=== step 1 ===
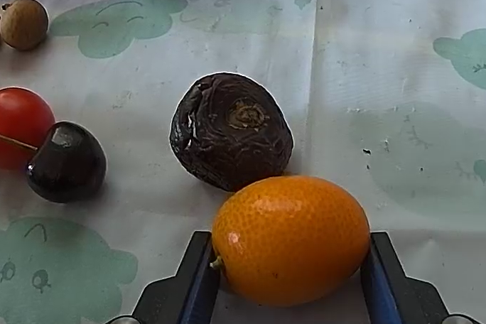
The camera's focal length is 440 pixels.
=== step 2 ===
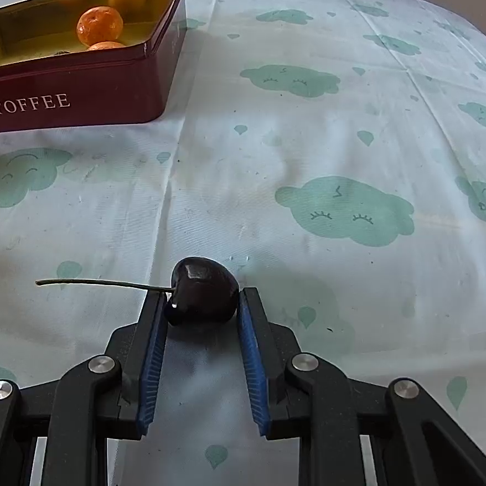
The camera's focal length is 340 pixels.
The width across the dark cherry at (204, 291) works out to 23 mm.
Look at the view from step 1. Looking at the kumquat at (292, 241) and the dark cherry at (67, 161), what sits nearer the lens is the kumquat.
